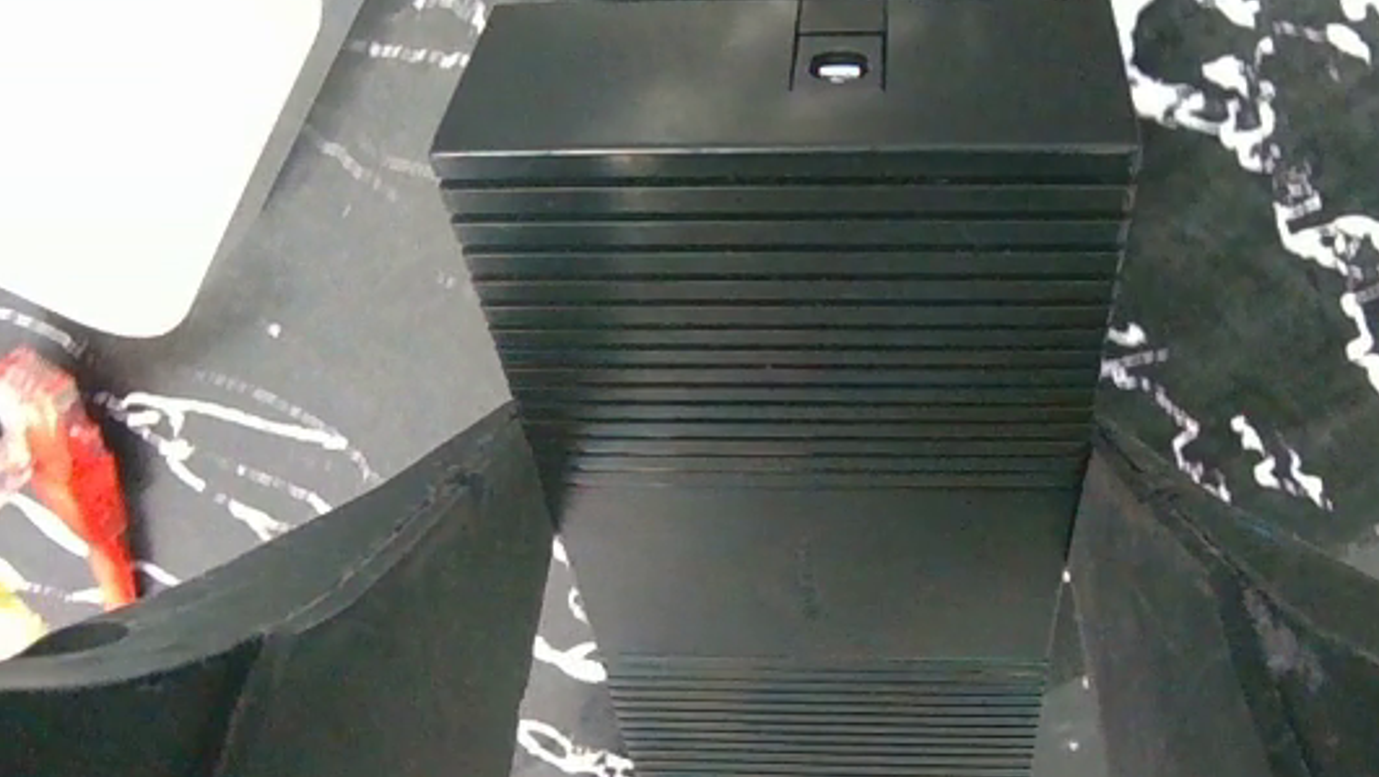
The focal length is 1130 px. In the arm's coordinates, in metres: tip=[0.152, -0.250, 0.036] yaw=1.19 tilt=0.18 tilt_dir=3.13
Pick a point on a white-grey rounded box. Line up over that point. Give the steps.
White-grey rounded box: at (6, 6)
Where the gripper would land: (808, 435)
Error right in the image ≈ -0.085 m
Error up in the image ≈ 0.058 m
Image right, in the arm's axes = (cos(yaw), sin(yaw)) = (cos(1.19), sin(1.19)) = (0.372, 0.928)
Image up, in the arm's axes = (-sin(yaw), cos(yaw)) = (-0.928, 0.372)
Move = error right · image right + error up · image up = -0.085 · (0.372, 0.928) + 0.058 · (-0.928, 0.372) = (-0.085, -0.057) m
New position = tip + move = (0.152, -0.250) + (-0.085, -0.057) = (0.067, -0.307) m
Length of the move = √((-0.085)² + (-0.057)²) = 0.102 m
Lined up before the move (within 0.02 m)? 0.102 ≥ 0.02, so no
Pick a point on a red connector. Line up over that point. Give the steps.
Red connector: at (53, 461)
Where the gripper would land: (808, 435)
Error right in the image ≈ -0.126 m
Error up in the image ≈ -0.028 m
Image right, in the arm's axes = (cos(yaw), sin(yaw)) = (cos(1.19), sin(1.19)) = (0.372, 0.928)
Image up, in the arm's axes = (-sin(yaw), cos(yaw)) = (-0.928, 0.372)
Move = error right · image right + error up · image up = -0.126 · (0.372, 0.928) + (-0.028) · (-0.928, 0.372) = (-0.021, -0.127) m
New position = tip + move = (0.152, -0.250) + (-0.021, -0.127) = (0.131, -0.377) m
Length of the move = √((-0.021)² + (-0.127)²) = 0.129 m
Lined up before the move (within 0.02 m)? 0.129 ≥ 0.02, so no
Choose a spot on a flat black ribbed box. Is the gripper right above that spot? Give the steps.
Flat black ribbed box: at (798, 268)
Where the gripper would land: (808, 435)
Error right in the image ≈ 0.000 m
Error up in the image ≈ 0.042 m
Image right, in the arm's axes = (cos(yaw), sin(yaw)) = (cos(1.19), sin(1.19)) = (0.372, 0.928)
Image up, in the arm's axes = (-sin(yaw), cos(yaw)) = (-0.928, 0.372)
Move = error right · image right + error up · image up = 0.000 · (0.372, 0.928) + 0.042 · (-0.928, 0.372) = (-0.039, 0.016) m
New position = tip + move = (0.152, -0.250) + (-0.039, 0.016) = (0.113, -0.234) m
Length of the move = √((-0.039)² + 0.016²) = 0.042 m
Lined up (within 0.02 m)? 0.042 ≥ 0.02, so no
